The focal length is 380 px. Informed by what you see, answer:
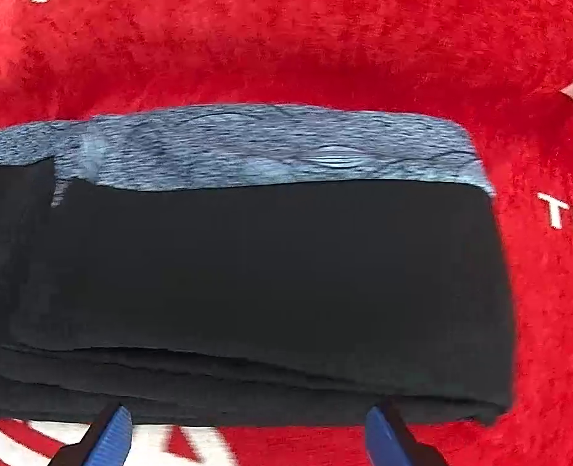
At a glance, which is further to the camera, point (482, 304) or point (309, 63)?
point (309, 63)

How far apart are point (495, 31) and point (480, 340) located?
16.3cm

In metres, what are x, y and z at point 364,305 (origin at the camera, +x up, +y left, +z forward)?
(-0.029, -0.032, 0.150)

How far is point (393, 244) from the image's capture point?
165mm

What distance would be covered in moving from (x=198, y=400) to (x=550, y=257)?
0.223 metres

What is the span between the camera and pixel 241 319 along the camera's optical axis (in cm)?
14.6

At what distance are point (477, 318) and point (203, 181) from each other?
0.141 m

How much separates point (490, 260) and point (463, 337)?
4.3 cm

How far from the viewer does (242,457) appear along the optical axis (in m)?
0.152

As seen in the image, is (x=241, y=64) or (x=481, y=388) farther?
(x=241, y=64)

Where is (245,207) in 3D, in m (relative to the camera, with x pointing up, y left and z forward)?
(0.012, 0.018, 0.172)

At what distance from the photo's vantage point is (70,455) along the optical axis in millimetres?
68

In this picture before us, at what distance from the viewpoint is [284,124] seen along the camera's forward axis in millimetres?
199

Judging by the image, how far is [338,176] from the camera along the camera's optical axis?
0.178 metres

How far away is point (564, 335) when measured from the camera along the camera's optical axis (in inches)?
6.96

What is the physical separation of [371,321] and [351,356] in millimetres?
16

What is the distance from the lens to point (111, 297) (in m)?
0.150

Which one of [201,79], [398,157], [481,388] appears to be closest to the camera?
[481,388]

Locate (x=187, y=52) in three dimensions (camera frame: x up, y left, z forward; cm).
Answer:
(12.7, 6.3, 23.3)

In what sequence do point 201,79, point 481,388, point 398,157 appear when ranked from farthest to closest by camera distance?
point 201,79 > point 398,157 > point 481,388

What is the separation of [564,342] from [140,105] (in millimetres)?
339

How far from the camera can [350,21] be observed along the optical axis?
189 mm
